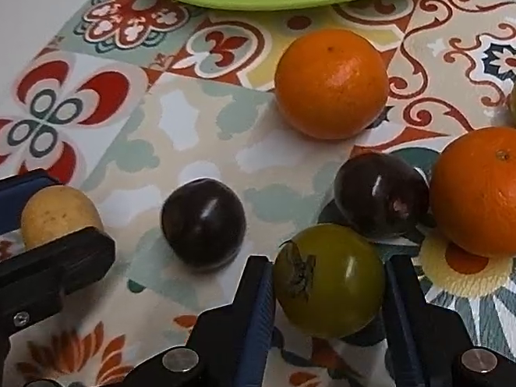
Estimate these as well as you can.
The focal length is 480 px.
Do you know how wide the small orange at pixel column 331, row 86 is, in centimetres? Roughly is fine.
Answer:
It measures about 4 centimetres.
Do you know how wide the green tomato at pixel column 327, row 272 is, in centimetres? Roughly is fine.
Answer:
It measures about 3 centimetres.
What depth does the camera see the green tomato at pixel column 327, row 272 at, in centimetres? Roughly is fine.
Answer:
The camera is 11 centimetres from the green tomato at pixel column 327, row 272.
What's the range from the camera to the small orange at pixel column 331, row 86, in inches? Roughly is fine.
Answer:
Roughly 6 inches from the viewpoint.
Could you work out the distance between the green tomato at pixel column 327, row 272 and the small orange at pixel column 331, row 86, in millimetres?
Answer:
I'd say 68 millimetres.
